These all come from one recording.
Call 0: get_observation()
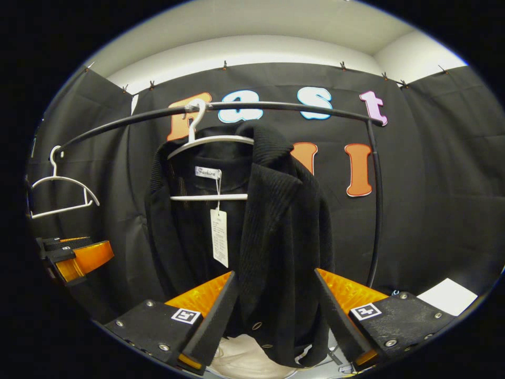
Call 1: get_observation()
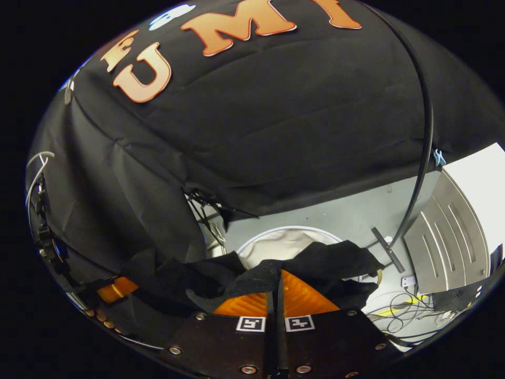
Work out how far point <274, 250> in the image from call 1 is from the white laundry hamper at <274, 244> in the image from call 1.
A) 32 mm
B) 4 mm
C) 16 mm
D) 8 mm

A

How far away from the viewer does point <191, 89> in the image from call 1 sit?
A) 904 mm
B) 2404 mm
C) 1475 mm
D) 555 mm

D

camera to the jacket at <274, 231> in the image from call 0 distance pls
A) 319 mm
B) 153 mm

B

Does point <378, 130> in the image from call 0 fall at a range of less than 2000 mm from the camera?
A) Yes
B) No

A

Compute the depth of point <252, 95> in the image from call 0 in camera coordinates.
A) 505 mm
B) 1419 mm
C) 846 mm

C

